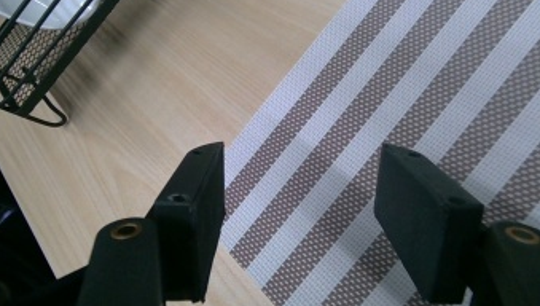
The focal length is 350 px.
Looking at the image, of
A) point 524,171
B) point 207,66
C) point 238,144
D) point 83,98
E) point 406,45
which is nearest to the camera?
point 524,171

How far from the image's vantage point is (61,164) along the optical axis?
0.223 meters

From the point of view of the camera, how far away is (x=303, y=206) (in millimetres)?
155

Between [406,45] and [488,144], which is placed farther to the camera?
[406,45]

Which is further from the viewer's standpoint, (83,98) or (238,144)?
(83,98)

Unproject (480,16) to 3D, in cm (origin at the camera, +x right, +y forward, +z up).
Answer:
(9.0, 14.6, 5.8)

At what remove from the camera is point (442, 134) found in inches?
5.55

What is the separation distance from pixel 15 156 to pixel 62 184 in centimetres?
5.9

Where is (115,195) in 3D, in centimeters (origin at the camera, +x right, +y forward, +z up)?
(-8.9, 19.8, -2.4)

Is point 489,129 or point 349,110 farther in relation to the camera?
point 349,110

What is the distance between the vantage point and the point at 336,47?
0.169 m

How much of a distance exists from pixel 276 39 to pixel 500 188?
0.124 m

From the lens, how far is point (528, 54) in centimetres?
13.6

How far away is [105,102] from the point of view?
0.222 metres

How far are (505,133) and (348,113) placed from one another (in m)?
0.061

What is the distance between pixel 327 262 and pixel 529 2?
13.5 cm

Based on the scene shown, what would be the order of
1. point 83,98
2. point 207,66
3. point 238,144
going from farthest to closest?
point 83,98, point 207,66, point 238,144

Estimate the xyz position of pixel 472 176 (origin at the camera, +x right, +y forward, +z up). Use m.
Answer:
(0.077, 0.133, -0.009)

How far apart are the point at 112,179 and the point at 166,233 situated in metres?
0.148

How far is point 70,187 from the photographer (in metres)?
0.214

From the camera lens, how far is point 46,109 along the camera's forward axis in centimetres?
24.2

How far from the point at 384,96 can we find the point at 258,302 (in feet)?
0.347

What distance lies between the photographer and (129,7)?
23.9 cm
